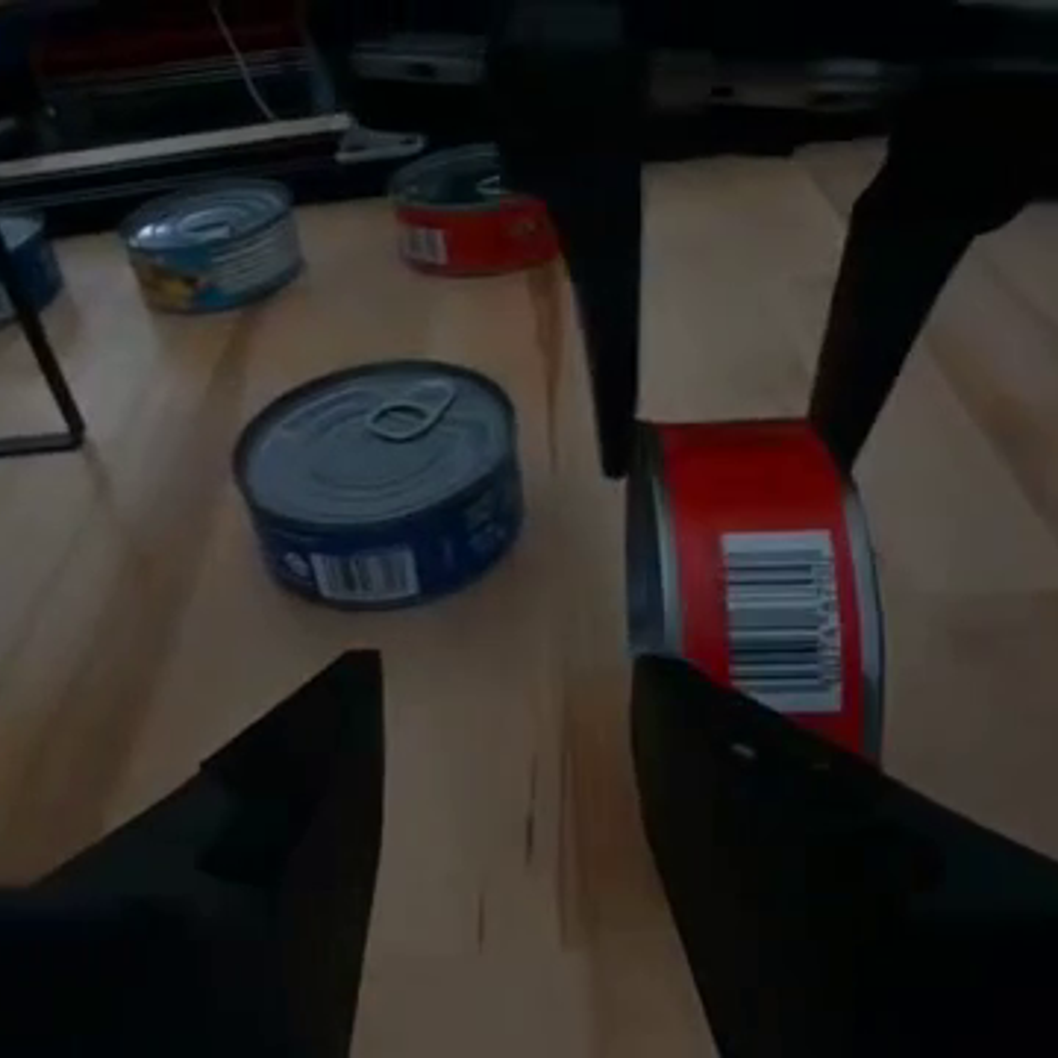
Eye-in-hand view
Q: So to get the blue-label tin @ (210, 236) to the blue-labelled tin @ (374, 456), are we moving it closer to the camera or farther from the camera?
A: Closer.
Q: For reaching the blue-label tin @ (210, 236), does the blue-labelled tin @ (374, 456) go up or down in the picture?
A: Up.
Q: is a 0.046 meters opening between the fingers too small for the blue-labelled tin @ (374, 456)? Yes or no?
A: Yes.
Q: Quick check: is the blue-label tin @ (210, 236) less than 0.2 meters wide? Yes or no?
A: Yes.
